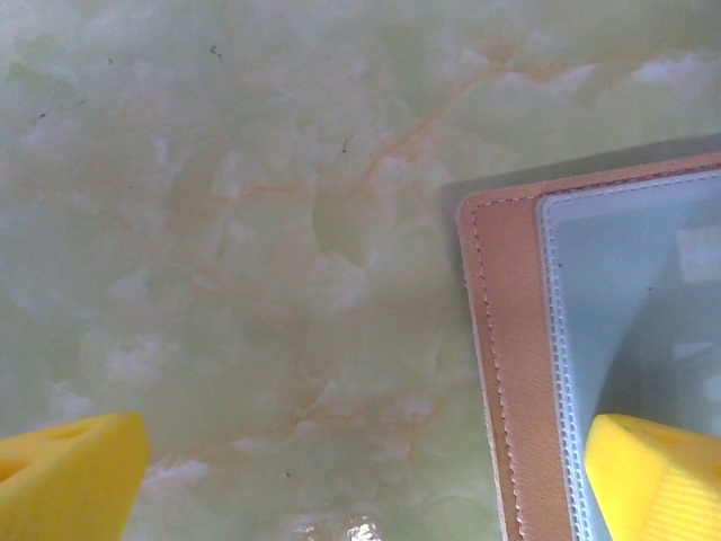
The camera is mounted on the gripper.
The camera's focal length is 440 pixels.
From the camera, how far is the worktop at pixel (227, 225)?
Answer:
Estimated at 111 millimetres.
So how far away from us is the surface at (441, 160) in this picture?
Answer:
106 millimetres or so.
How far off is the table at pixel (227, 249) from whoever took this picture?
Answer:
Around 111 millimetres.
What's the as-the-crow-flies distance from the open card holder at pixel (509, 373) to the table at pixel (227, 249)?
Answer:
I'd say 73 millimetres.
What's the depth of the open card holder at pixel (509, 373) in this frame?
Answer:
I'd estimate 98 millimetres.
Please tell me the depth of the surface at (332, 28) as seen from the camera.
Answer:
Around 110 millimetres.
